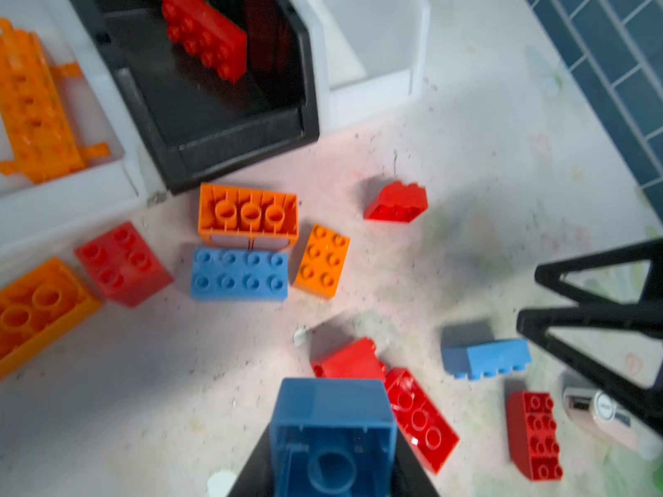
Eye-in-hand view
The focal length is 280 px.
Question: With the camera as the reference point, is the blue lego located at x=332, y=420 closer or farther than the blue brick located at x=476, y=361?
Answer: closer

Question: which direction does the blue brick located at x=476, y=361 need to be dragged to reach the blue lego located at x=332, y=420, right or left?
Answer: left

Question: Does the blue brick located at x=476, y=361 come in narrower than 1 cm? Reply YES or NO.
Answer: NO

